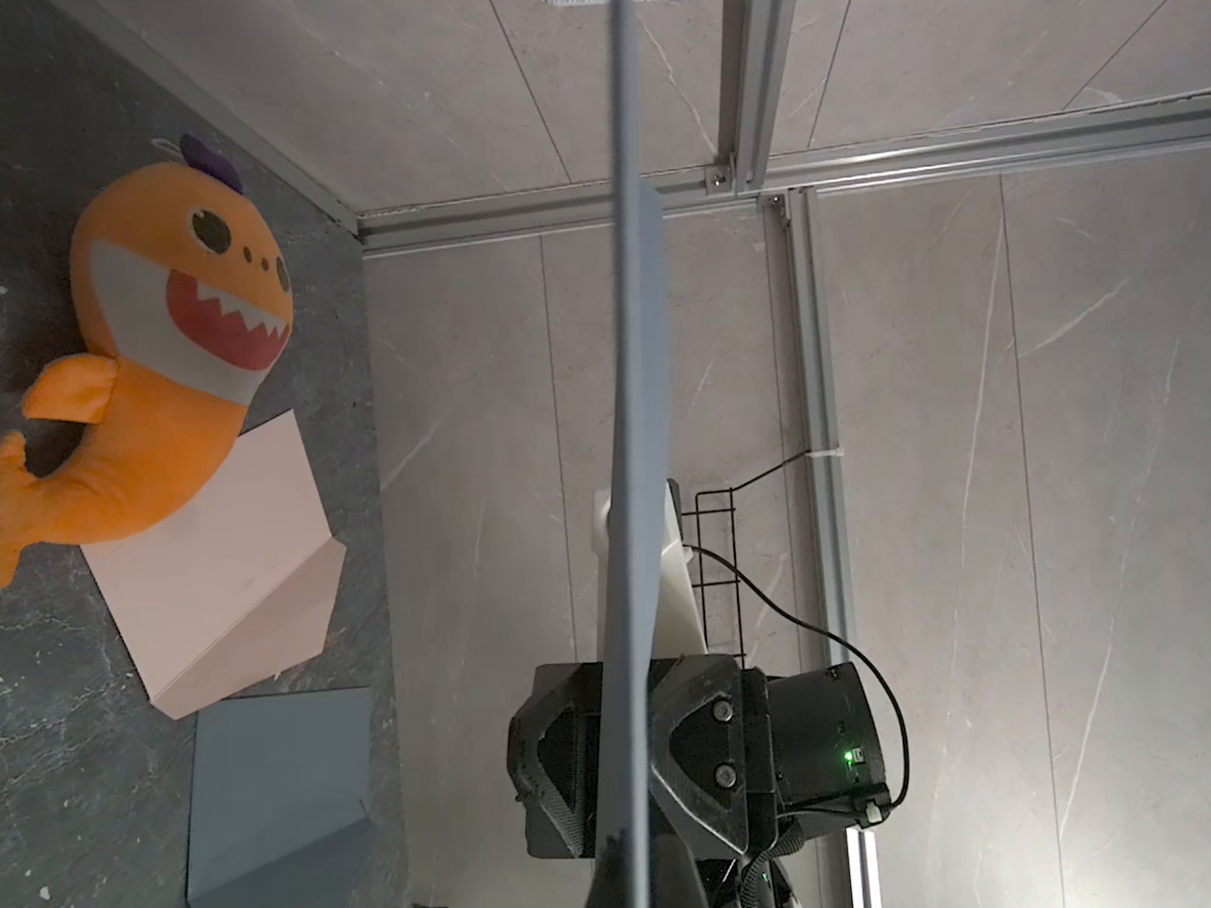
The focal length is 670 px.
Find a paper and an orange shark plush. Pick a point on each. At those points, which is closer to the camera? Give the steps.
Paper: at (219, 583), depth ≈ 46.2 cm
Orange shark plush: at (179, 274), depth ≈ 34.8 cm
Compare the depths: 34.8 < 46.2
Closer to the camera: orange shark plush
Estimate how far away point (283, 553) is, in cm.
53.3
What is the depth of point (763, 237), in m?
0.744
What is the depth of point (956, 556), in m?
0.721
